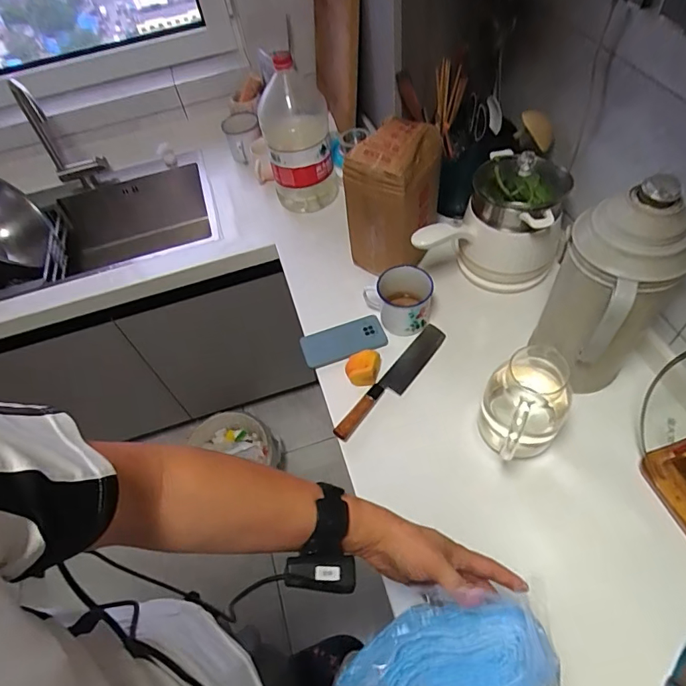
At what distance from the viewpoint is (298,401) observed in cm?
174.2

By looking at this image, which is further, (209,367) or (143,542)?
(209,367)

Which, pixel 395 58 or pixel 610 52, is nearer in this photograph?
pixel 610 52

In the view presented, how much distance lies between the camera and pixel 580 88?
31.56 inches

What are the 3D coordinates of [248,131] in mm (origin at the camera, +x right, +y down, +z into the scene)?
(-259, -578, 1285)

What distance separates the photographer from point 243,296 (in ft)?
4.142

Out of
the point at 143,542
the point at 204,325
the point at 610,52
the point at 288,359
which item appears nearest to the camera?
the point at 143,542

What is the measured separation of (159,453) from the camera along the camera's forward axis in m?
0.424

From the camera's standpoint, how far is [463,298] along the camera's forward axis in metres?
1.036

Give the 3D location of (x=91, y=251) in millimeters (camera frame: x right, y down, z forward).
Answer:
(-794, -288, 1485)

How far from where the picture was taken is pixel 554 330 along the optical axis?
0.771 m

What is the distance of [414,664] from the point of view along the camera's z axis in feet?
1.458

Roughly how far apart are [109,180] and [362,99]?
0.746m

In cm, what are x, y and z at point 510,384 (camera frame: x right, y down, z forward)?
(26.1, 6.5, 73.3)

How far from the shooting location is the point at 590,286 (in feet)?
2.167

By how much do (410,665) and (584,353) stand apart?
510 millimetres

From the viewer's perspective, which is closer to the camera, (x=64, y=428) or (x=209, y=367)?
(x=64, y=428)

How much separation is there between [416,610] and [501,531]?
0.332 metres

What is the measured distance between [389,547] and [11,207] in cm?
131.1

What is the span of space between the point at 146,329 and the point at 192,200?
44.3cm

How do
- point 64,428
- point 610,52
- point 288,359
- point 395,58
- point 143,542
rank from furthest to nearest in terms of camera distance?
point 288,359 > point 395,58 > point 610,52 > point 143,542 > point 64,428

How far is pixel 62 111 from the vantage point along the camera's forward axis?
1245mm

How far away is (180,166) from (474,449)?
1132mm
